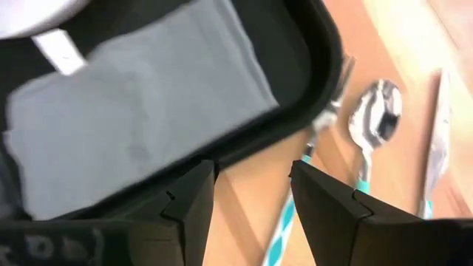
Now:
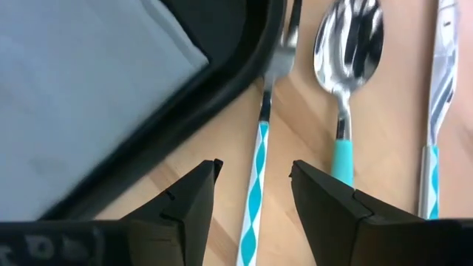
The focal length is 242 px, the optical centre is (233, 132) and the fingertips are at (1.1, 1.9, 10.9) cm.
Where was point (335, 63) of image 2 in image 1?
[365, 125]
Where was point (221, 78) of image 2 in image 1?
[286, 119]
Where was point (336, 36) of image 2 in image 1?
[369, 108]
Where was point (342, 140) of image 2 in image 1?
[361, 180]
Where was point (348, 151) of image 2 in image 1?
[366, 190]
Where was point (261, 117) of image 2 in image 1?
[306, 154]
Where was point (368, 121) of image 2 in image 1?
[382, 172]
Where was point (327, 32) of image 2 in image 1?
[362, 103]
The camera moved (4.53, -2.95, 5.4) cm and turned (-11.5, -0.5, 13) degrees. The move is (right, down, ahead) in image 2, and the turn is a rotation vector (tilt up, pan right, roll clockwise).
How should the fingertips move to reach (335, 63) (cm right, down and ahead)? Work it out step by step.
Same point in image 1: (365, 125)
Lens distortion: small
Without the rotation = (365, 125) rotated by (11.5, 0.5, -13) degrees = (362, 44)
Shift in x = 362 - 335 = 27 px
Pixels from centre = 362 - 233 = 129 px
Depth = (focal length · move right - pixels from centre · move ahead) / shift = (242 · 4.53 - 129 · 5.4) / 27 = (1096.26 - 696.6) / 27 = 399.66 / 27 = 14.8 cm
Right of the camera = (x - centre x) · depth / focal length = (335 - 233) · 14.8 / 242 = 6.2 cm
Down from the camera = (y - centre y) · depth / focal length = (63 - 132) · 14.8 / 242 = -4.2 cm
Offset = (right, down, depth) - fingertips = (6.2, -4.2, 14.8) - (1.1, 1.9, 10.9) = (5.1, -6.1, 3.9) cm
Would the fingertips close on that exact spot? no
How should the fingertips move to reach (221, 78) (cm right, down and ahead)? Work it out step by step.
Same point in image 1: (286, 119)
Lens distortion: small
Without the rotation = (286, 119) rotated by (11.5, 0.5, -13) degrees = (280, 57)
Shift in x = 280 - 221 = 59 px
Pixels from centre = 280 - 233 = 47 px
Depth = (focal length · move right - pixels from centre · move ahead) / shift = (242 · 4.53 - 47 · 5.4) / 59 = (1096.26 - 253.8) / 59 = 842.46 / 59 = 14.3 cm
Right of the camera = (x - centre x) · depth / focal length = (221 - 233) · 14.3 / 242 = -0.7 cm
Down from the camera = (y - centre y) · depth / focal length = (78 - 132) · 14.3 / 242 = -3.2 cm
Offset = (right, down, depth) - fingertips = (-0.7, -3.2, 14.3) - (1.1, 1.9, 10.9) = (-1.8, -5.1, 3.4) cm
Would the fingertips close on that exact spot? no
